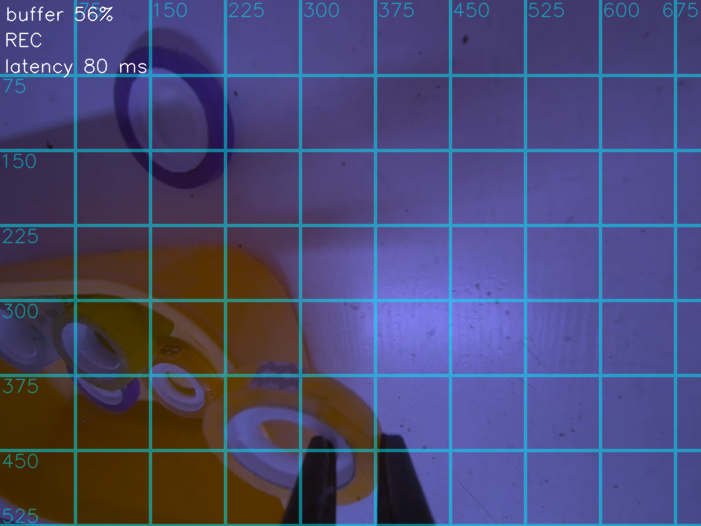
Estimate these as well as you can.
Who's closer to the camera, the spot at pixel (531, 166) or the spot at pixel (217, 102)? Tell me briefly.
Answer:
The spot at pixel (531, 166) is closest.
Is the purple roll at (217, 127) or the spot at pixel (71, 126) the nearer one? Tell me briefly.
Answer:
It looks like the purple roll at (217, 127) is nearer.
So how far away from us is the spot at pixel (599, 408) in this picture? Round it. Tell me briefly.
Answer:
About 15cm.
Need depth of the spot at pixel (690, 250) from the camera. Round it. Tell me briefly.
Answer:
Around 12cm.
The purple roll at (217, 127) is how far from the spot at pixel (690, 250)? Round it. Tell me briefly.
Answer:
Close to 20cm.
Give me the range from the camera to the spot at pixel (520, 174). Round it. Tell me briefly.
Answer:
That's 12cm.
